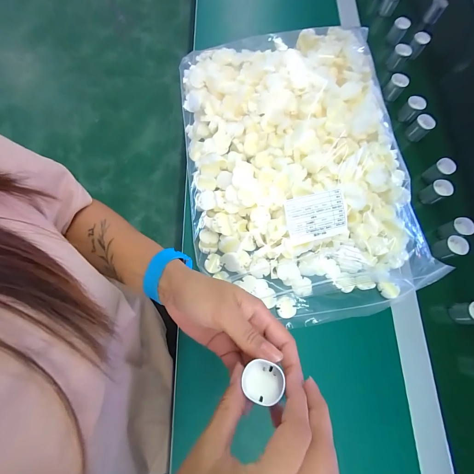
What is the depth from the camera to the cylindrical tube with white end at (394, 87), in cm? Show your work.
Edges: (406, 75), (384, 100)
Actual size across the view ≈ 6.0 cm
Apparent size = √((406 − 384)² + (100 − 75)²) = 33 px
Focal length ≈ 270 px
Distance = focal length × actual size ÷ apparent size = 270 × 6.0 ÷ 33 = 49.1 cm
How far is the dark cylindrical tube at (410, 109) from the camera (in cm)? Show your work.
Edges: (398, 121), (423, 97)
Actual size across the view ≈ 6.2 cm
Apparent size = √((423 − 398)² + (121 − 97)²) = 35 px
Distance = focal length × actual size ÷ apparent size = 270 × 6.2 ÷ 35 = 47.8 cm
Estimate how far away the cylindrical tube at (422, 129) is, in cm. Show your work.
Edges: (407, 138), (432, 117)
Actual size across the view ≈ 5.8 cm
Apparent size = √((432 − 407)² + (138 − 117)²) = 33 px
Distance = focal length × actual size ÷ apparent size = 270 × 5.8 ÷ 33 = 47.5 cm
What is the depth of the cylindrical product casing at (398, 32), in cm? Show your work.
Edges: (406, 17), (389, 44)
Actual size across the view ≈ 6.4 cm
Apparent size = √((406 − 389)² + (44 − 17)²) = 32 px
Distance = focal length × actual size ÷ apparent size = 270 × 6.4 ÷ 32 = 54.0 cm
